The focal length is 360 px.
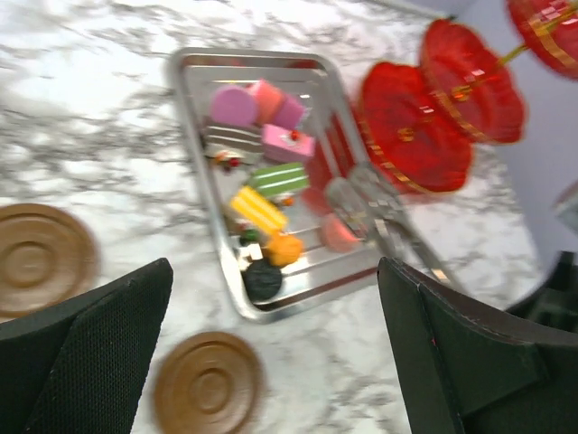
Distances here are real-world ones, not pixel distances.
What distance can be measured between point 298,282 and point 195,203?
15.0 cm

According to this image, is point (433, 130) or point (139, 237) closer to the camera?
point (139, 237)

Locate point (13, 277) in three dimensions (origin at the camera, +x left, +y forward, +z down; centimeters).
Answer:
(23.7, 29.8, 4.7)

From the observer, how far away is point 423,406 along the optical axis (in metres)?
0.102

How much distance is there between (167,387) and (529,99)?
2.546 ft

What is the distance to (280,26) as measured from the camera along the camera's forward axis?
0.536 metres

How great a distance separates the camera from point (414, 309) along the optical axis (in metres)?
0.108

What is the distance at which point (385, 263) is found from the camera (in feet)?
0.461

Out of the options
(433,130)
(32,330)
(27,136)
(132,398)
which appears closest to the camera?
(32,330)

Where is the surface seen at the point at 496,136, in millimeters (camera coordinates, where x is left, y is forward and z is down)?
(-262, 450, -110)

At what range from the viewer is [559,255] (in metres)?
0.243

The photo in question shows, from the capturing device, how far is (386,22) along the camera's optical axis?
0.666 meters

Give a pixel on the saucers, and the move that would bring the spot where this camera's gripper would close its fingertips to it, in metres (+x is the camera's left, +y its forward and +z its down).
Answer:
(209,386), offset (0.073, 0.190, 0.140)

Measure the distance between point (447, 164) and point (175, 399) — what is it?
1.721ft

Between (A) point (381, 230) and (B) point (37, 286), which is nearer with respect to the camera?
(B) point (37, 286)

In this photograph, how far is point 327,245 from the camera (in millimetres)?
454

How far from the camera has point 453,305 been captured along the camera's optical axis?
0.296 ft

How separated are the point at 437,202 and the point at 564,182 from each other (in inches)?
10.52
